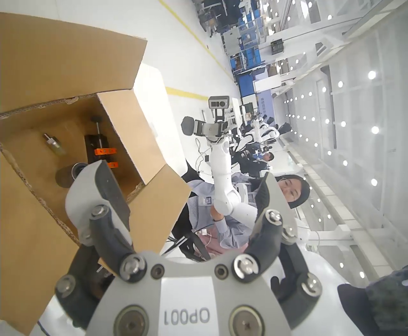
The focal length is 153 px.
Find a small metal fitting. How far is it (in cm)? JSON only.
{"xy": [53, 145], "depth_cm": 34.9}
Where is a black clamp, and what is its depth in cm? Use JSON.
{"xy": [101, 148], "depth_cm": 43.8}
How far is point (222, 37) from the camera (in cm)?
621.9
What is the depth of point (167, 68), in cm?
218.3
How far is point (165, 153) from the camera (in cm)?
76.5
